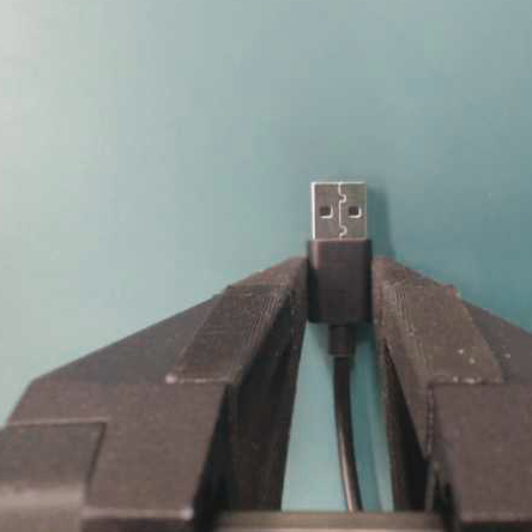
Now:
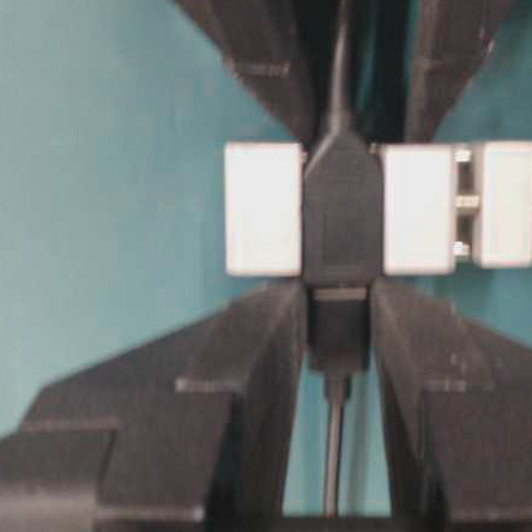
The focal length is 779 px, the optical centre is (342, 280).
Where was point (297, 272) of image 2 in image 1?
moved
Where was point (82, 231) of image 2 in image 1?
out of view
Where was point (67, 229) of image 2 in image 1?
out of view
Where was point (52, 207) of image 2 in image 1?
out of view
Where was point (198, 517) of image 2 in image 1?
on the gripper
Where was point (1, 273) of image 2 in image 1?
out of view
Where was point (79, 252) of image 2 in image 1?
out of view
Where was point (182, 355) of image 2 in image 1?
on the gripper
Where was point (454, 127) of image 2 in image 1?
out of view
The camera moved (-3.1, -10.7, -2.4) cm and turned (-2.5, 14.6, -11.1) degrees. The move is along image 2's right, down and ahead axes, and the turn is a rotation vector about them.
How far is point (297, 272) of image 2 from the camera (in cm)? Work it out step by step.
Match in image 1: it moved, so can't triangulate
Depth by eye ≈ 15.9 cm
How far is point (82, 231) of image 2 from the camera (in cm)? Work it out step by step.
Match in image 1: out of view, so can't triangulate
Depth by eye ≈ 17.0 cm
